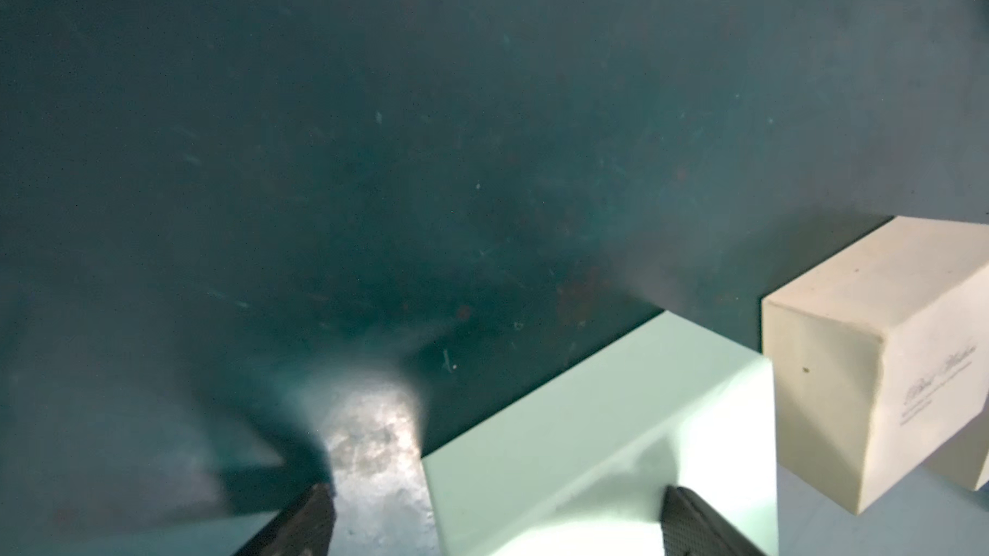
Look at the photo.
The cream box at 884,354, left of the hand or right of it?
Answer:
right
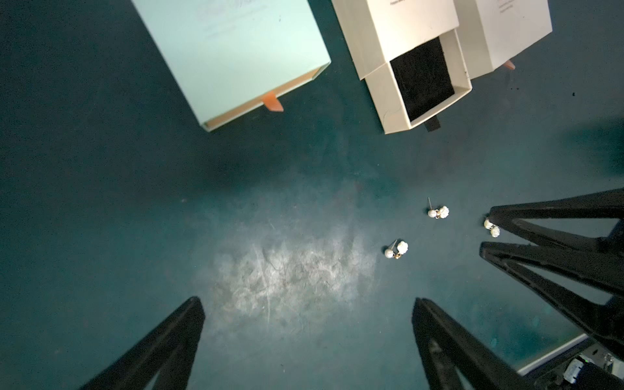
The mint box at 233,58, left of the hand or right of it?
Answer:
left
